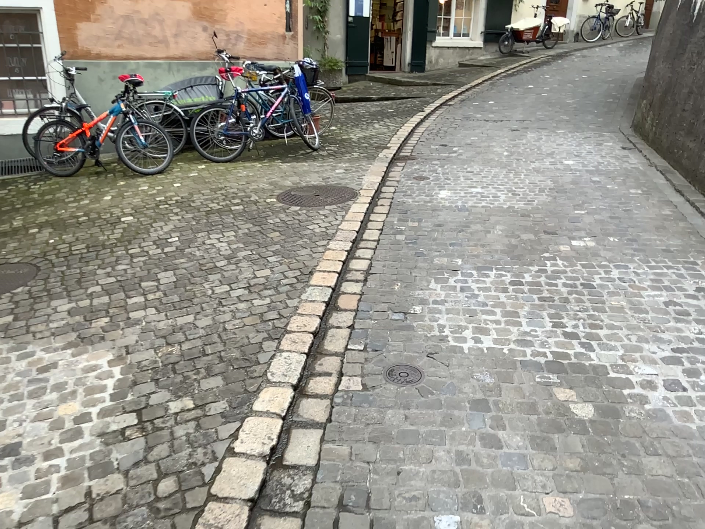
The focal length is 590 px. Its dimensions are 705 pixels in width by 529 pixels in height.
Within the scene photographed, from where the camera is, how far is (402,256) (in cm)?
399

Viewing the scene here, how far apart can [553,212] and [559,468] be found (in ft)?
10.1

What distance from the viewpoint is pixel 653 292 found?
3404 mm

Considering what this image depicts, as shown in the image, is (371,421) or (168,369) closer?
(371,421)

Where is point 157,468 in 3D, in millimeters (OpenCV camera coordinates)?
(-668, 716, 2062)

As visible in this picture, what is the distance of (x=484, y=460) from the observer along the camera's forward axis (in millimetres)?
2123

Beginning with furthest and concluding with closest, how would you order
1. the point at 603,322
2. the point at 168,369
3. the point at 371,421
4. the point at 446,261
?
1. the point at 446,261
2. the point at 603,322
3. the point at 168,369
4. the point at 371,421

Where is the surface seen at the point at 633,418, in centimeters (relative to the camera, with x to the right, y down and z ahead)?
(114, 61, 233)

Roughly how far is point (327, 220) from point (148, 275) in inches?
58.4

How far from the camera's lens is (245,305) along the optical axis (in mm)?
3262

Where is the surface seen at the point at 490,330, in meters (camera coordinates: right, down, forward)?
(0.74, 0.34, 3.01)

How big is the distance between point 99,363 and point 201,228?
6.49ft

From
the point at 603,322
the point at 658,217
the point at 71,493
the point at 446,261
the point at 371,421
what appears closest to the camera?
the point at 71,493

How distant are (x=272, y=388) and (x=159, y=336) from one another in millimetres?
816

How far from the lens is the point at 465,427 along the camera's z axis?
2301 millimetres

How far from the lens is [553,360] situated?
272 centimetres

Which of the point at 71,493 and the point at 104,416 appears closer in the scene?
the point at 71,493

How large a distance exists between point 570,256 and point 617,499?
2211 millimetres

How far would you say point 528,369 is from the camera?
266 cm

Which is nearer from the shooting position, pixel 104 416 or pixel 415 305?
pixel 104 416

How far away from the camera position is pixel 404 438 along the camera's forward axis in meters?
2.25

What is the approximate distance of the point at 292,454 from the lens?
2.16 m

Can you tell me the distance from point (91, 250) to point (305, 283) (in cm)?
182
